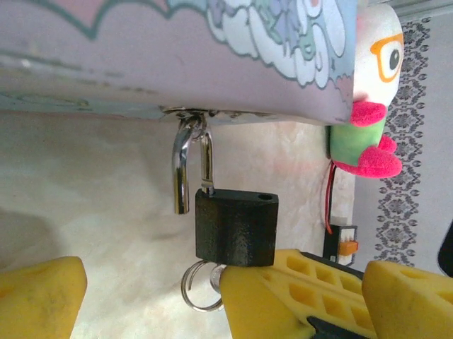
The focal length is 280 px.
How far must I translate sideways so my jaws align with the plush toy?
Right 6.4in.

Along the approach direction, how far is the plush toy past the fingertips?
About 9.3in.

